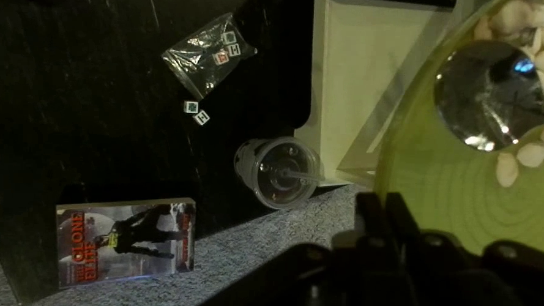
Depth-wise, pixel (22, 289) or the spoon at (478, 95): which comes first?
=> the spoon at (478, 95)
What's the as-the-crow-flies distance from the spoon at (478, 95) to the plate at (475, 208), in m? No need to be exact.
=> 0.06 m
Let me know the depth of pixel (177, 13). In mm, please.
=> 632 mm
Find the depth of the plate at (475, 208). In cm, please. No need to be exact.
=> 20 cm
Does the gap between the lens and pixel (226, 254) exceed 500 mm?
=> yes
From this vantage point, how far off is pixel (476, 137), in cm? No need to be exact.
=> 19 cm
